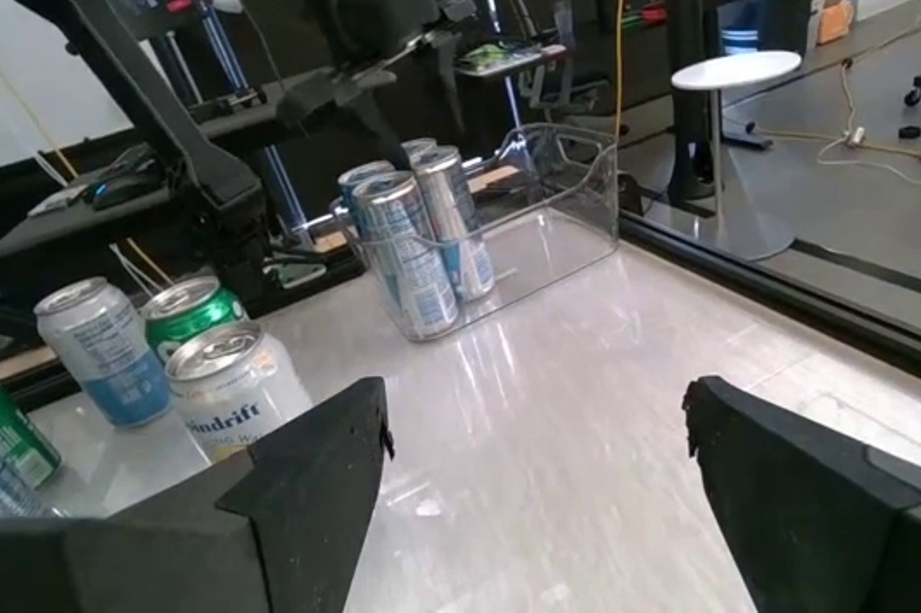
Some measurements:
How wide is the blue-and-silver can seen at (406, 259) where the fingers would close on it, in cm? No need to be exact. 5 cm
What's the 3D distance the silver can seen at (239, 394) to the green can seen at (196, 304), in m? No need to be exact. 0.12 m
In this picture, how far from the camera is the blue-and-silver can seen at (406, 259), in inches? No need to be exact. 18 in
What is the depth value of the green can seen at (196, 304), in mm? 375 mm
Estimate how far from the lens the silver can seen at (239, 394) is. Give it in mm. 292 mm
